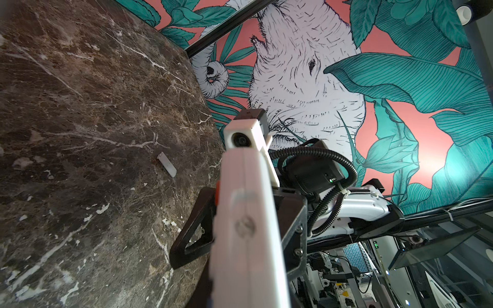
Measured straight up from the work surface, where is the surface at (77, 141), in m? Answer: Its height is 0.000 m.
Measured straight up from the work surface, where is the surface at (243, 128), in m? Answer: It's 0.254 m up.
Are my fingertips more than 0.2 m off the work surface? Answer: yep
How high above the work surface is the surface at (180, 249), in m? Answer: Its height is 0.178 m.
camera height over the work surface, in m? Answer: It's 0.290 m up.
